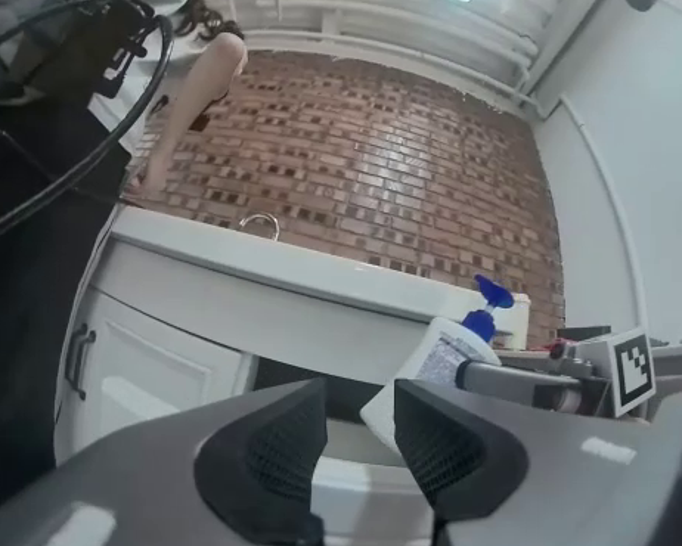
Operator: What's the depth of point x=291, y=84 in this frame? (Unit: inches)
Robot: 42.9
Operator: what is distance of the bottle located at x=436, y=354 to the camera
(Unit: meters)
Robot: 0.163
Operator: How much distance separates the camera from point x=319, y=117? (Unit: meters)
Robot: 1.016
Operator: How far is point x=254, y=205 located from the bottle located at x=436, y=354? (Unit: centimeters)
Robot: 87.2
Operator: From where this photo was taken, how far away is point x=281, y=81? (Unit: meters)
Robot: 1.096
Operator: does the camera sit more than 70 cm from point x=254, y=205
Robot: yep
